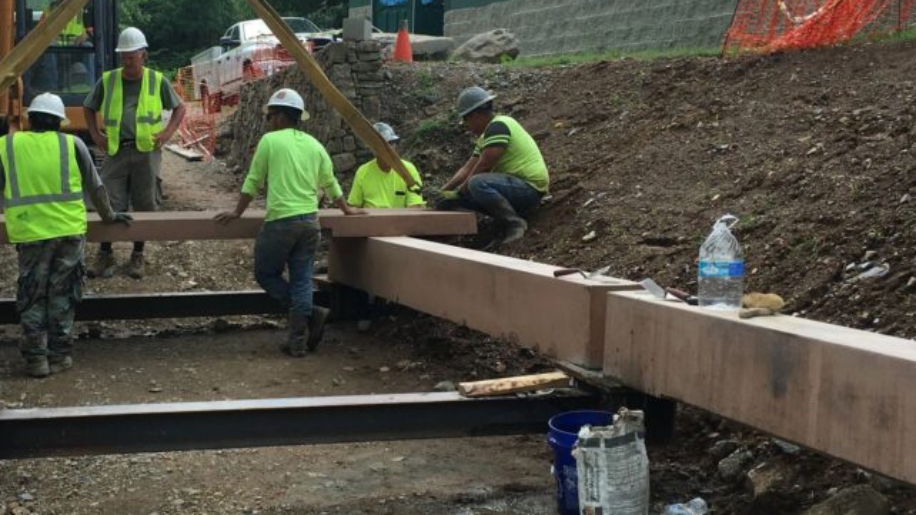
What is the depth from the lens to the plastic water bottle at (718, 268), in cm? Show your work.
Opposite edges: (720, 216), (720, 309)
True size parallel to the image plane: about 35.6 cm
Apparent size = 309 - 216 = 93 px
Focal length: about 1160 px
Depth = focal length * true size / apparent size = 1160 * 35.6 / 93 = 444.0 cm
